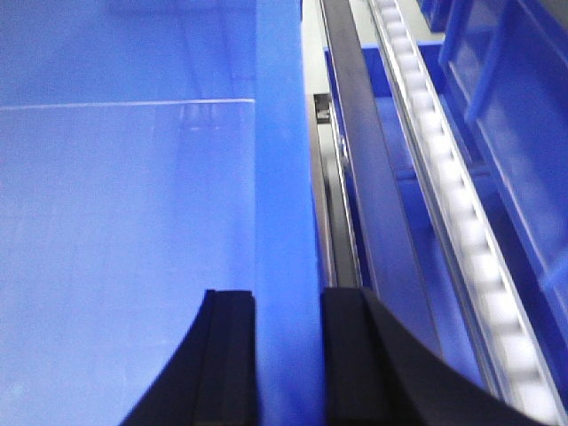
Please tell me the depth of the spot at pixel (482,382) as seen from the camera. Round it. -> 34 cm
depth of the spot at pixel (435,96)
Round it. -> 49 cm
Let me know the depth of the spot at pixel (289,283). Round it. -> 12 cm
